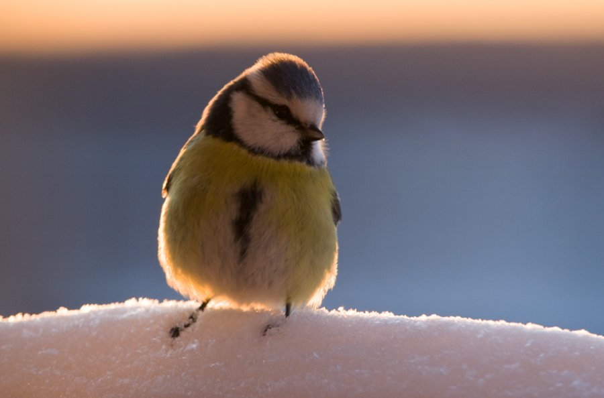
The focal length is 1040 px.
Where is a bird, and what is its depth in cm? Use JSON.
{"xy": [254, 197], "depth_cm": 30.9}
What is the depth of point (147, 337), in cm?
26.7
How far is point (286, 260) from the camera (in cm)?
31.2
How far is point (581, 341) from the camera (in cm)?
24.9
